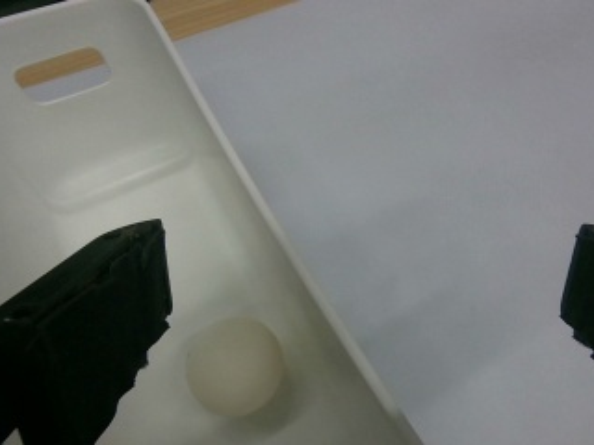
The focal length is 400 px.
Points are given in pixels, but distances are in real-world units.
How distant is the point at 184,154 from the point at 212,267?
0.079 meters

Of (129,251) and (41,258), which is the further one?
(41,258)

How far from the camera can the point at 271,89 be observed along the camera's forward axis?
292 millimetres

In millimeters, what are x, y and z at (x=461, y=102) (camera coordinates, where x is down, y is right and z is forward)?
(-85, 117, 278)

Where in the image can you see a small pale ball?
(234, 364)

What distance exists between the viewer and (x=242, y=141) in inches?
10.57

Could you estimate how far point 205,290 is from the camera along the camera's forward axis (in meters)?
0.217

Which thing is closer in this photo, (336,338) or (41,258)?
(336,338)

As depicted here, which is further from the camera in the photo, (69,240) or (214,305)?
(69,240)

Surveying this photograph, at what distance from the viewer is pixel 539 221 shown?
226mm

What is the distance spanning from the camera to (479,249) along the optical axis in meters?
0.219

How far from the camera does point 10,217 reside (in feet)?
0.721

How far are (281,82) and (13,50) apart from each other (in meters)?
0.158

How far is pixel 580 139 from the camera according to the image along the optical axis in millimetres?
256

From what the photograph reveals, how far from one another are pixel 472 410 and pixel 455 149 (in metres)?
0.158

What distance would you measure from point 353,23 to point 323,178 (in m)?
0.161

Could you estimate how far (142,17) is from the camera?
0.193 m

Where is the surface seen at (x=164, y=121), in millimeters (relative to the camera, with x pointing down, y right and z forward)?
(-61, -79, 248)
